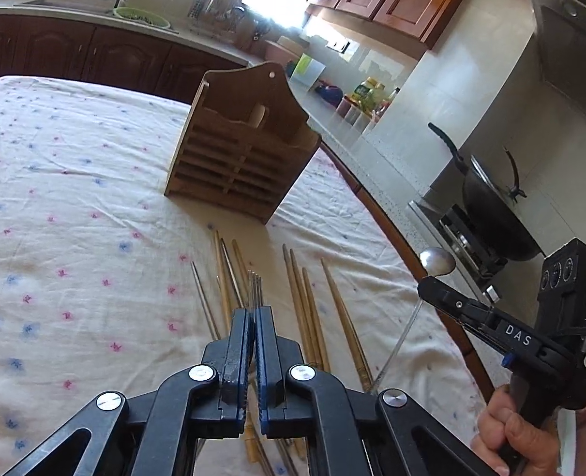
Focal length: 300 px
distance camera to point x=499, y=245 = 633 mm
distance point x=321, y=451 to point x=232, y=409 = 25 mm
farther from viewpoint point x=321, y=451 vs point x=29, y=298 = point x=29, y=298
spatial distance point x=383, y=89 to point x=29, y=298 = 1459 mm
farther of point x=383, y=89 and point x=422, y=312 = point x=383, y=89
